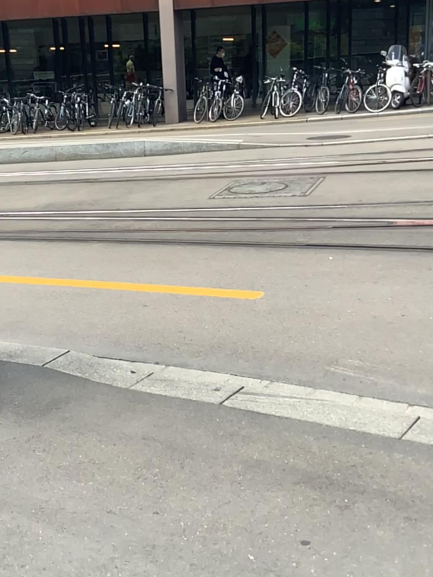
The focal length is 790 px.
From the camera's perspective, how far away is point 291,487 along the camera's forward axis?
2.70 meters

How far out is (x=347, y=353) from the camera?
399 cm

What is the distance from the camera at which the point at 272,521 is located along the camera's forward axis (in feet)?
8.21

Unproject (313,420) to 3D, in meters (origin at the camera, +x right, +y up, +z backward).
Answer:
(0.39, -0.53, -3.22)

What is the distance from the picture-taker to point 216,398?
3473 millimetres

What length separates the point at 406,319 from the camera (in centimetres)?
435

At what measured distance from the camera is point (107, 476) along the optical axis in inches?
111

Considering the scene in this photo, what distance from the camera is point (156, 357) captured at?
4040 mm

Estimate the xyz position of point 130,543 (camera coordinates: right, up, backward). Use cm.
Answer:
(-26, -78, -242)

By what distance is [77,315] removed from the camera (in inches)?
192

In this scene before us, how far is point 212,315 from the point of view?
4664 millimetres
